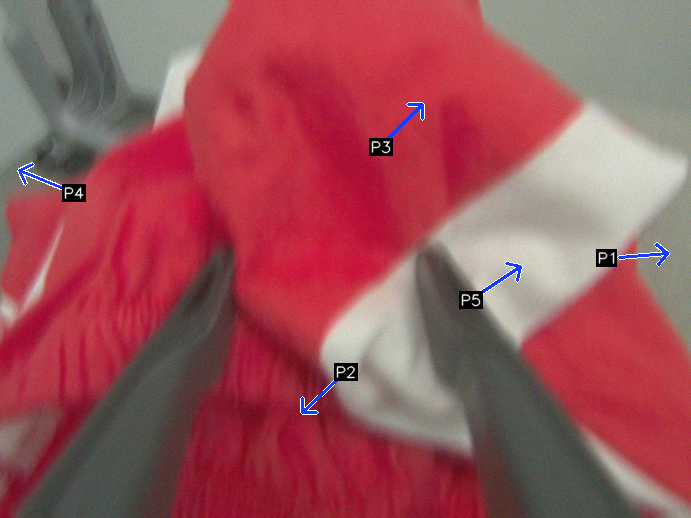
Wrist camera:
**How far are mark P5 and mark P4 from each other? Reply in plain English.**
The straight-line distance between mark P5 and mark P4 is 81.0 centimeters.

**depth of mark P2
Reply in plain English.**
In this image, the depth of mark P2 is roughly 10.2 centimeters.

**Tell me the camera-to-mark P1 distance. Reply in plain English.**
Mark P1 appears at a camera distance of 19.4 centimeters.

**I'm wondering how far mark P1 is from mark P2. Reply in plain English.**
From mark P2 to mark P1 it is 18.0 centimeters.

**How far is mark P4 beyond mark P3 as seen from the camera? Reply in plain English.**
The front-to-back separation from mark P3 back to mark P4 is 56.0 centimeters.

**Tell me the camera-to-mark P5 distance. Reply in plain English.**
The depth of mark P5 is 9.3 centimeters.

